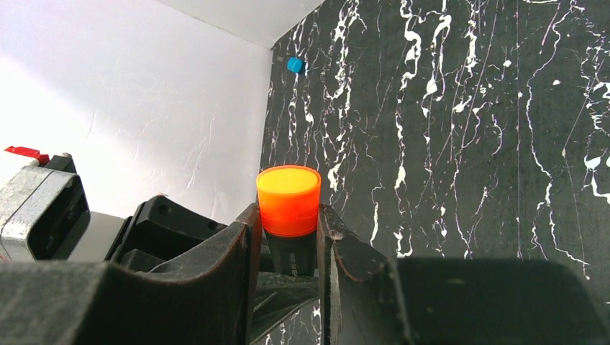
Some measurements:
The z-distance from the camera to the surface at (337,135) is 49 cm.
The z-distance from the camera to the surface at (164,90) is 63 cm.
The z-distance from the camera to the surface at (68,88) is 54 cm.
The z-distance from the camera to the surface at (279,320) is 20 cm.
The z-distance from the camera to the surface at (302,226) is 14 cm.
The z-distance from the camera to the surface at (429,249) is 32 cm.
